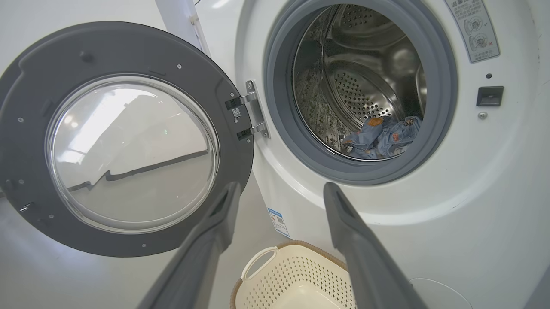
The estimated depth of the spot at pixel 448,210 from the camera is 10.9 in.
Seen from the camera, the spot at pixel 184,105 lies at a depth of 15.0 in.
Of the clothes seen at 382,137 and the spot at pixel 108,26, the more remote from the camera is the clothes seen at 382,137.
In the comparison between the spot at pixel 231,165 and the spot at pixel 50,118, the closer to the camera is the spot at pixel 50,118.
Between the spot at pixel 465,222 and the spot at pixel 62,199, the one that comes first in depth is the spot at pixel 465,222.
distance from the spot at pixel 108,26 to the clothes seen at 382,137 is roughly 21.2 in
